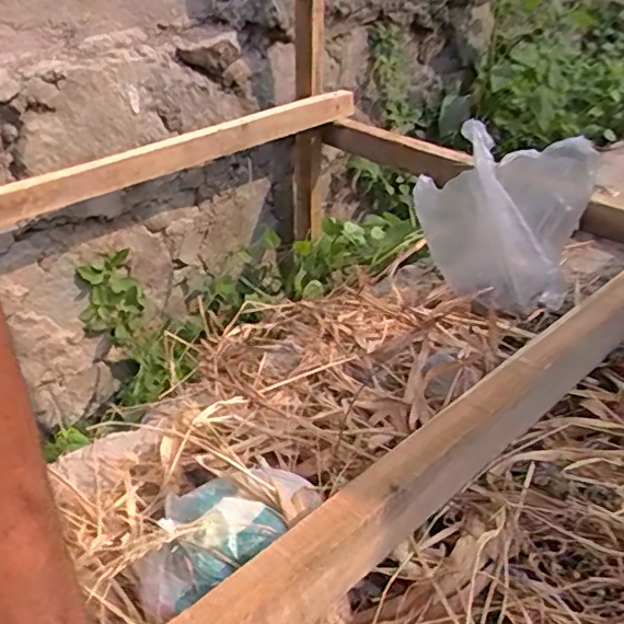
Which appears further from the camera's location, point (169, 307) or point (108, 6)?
point (169, 307)

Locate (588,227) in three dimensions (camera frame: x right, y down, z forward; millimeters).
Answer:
(542, -166, 1235)

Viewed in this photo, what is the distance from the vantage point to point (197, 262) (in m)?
1.586

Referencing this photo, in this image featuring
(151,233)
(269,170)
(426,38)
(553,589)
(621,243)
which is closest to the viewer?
(553,589)

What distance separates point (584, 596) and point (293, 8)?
1.369 meters

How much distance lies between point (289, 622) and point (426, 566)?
4.85 inches

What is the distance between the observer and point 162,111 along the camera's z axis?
136.5 centimetres

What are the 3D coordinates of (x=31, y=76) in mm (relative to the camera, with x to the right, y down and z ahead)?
(-516, -433, 1158)

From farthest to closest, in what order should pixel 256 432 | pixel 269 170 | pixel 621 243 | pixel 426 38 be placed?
pixel 426 38, pixel 269 170, pixel 621 243, pixel 256 432

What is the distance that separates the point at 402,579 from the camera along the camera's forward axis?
20.80 inches

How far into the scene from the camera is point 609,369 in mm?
727

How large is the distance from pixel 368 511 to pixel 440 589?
0.262ft

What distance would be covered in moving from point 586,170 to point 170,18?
0.966 m

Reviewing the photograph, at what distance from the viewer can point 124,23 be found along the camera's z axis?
4.398 ft

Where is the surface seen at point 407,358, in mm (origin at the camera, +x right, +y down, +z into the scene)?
(132, 64, 866)

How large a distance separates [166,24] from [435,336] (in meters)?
1.000

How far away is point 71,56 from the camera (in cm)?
127.0

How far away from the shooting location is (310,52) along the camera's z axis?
1.486m

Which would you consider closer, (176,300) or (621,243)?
(621,243)

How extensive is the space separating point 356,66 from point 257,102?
1.393 feet

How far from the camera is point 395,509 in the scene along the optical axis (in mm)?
512

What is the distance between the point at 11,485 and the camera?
0.259 m

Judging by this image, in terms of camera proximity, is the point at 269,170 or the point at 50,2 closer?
the point at 50,2
